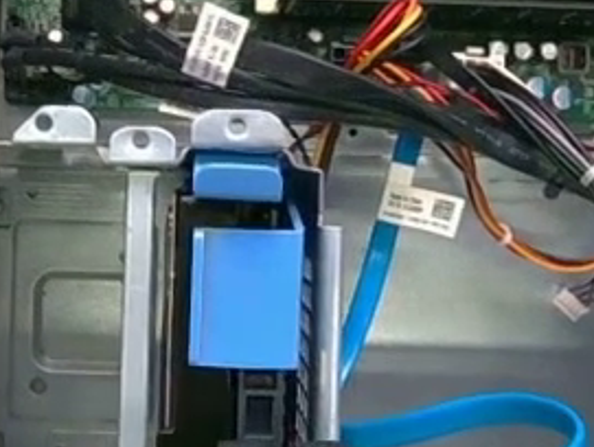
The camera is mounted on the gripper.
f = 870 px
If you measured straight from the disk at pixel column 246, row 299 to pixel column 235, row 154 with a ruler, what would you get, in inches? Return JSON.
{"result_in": 1.1}
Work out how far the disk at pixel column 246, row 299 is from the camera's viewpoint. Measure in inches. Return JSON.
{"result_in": 6.5}
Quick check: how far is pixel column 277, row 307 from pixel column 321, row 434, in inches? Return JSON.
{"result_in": 1.1}
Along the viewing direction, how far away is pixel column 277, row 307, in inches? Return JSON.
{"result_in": 6.5}
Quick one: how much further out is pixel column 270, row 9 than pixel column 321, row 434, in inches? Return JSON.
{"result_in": 4.1}
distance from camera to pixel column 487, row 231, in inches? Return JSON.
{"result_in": 13.0}
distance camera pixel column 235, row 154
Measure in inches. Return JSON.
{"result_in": 6.5}
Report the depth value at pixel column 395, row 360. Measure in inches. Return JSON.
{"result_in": 13.0}
